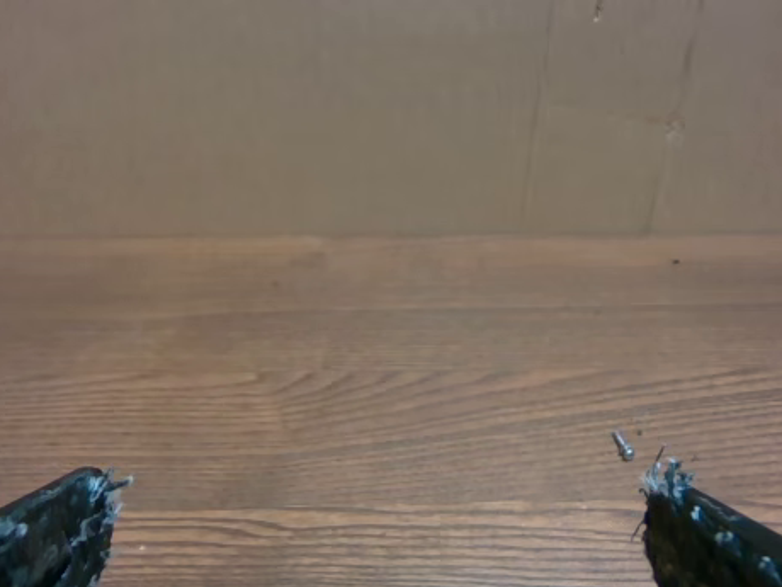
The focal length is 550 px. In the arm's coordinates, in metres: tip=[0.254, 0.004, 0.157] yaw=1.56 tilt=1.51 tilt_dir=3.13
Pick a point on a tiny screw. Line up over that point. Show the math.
Tiny screw: pixel (626, 450)
Where the gripper would land: below the image
Offset right in the image ≈ 0.148 m
Offset up in the image ≈ 0.184 m
Image right, in the arm's axes = (cos(yaw), sin(yaw)) = (cos(1.56), sin(1.56)) = (0.011, 1.000)
Image up, in the arm's axes = (-sin(yaw), cos(yaw)) = (-1.000, 0.011)
Move = offset right × image right + offset up × image up = 0.148 × (0.011, 1.000) + 0.184 × (-1.000, 0.011) = (-0.182, 0.150) m
Target = tip + move = (0.254, 0.004) + (-0.182, 0.150) = (0.072, 0.154) m
Length of the move = √((-0.182)² + 0.150²) = 0.236 m
Already lined up (within 0.02 m)? 0.236 ≥ 0.02, so no
